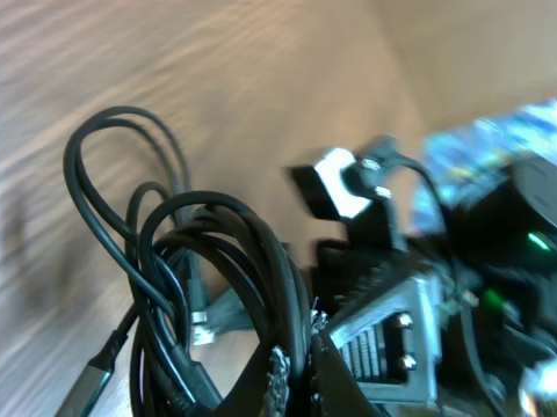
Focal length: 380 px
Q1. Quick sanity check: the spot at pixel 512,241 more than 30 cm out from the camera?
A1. No

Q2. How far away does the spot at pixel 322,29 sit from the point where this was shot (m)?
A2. Looks like 0.520 m.

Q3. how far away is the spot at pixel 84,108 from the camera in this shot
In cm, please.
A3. Approximately 24.6 cm.

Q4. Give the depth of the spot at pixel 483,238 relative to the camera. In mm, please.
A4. Looks like 236 mm.

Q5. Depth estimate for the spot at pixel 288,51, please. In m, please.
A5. The depth is 0.443 m.

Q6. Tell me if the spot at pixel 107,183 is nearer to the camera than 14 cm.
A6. No

